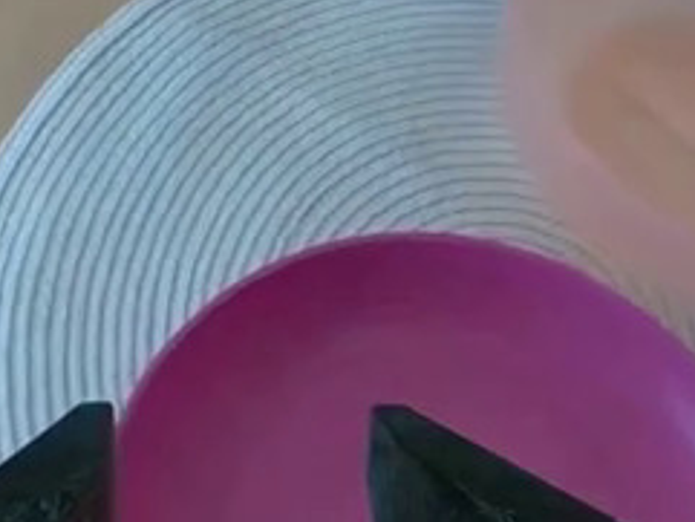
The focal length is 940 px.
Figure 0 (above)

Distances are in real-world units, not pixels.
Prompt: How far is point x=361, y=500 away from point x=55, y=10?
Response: 21.1 cm

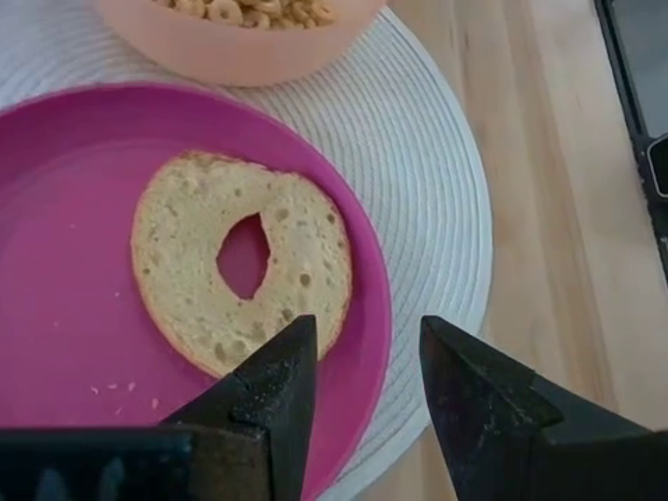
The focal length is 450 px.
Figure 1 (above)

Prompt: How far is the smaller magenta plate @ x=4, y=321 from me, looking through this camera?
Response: 17.0 cm

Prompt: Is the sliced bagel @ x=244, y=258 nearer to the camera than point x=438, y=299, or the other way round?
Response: the sliced bagel @ x=244, y=258

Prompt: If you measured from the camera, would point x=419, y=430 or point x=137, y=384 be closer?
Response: point x=137, y=384

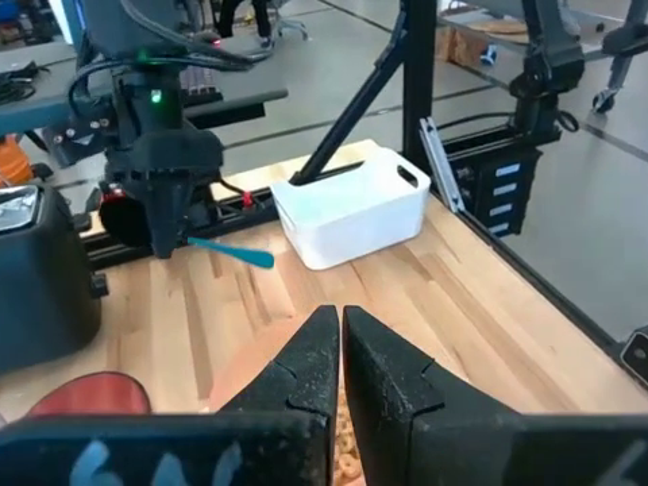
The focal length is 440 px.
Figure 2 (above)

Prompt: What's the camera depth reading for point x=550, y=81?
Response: 68.9 cm

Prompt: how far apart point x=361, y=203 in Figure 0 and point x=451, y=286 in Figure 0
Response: 4.7 cm

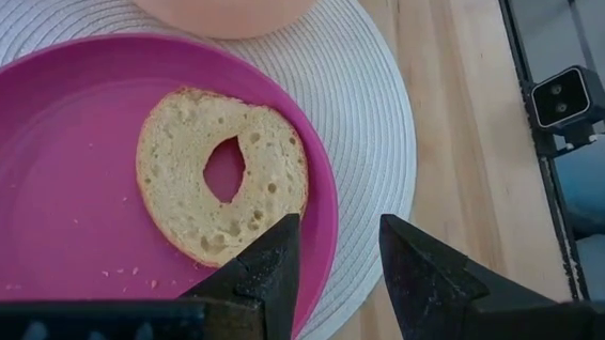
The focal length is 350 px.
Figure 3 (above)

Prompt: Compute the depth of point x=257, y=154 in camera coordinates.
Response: 20.3 cm

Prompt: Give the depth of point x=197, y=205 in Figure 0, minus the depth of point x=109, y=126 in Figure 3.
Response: 12.3 cm

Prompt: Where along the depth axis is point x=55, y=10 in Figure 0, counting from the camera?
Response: 34.3 cm

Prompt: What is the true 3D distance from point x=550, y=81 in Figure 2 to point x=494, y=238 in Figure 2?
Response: 28.0 cm

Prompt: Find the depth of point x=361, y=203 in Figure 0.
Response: 33.1 cm

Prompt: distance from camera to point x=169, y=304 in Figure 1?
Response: 17.3 cm

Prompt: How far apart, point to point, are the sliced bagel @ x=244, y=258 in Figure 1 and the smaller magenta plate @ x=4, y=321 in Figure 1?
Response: 9.5 cm

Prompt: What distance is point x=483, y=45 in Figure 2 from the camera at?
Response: 308.7 cm

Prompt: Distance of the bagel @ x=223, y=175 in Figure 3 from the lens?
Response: 20.0 cm

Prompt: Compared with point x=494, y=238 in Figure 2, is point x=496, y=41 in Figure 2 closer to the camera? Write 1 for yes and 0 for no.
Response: 0

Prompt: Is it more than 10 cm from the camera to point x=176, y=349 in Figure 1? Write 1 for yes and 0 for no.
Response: 1

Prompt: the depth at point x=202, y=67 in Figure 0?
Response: 34.1 cm

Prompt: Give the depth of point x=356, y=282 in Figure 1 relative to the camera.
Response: 20.8 cm

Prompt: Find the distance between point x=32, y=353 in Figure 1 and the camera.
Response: 17.0 cm

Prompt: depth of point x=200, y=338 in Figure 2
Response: 51.6 cm

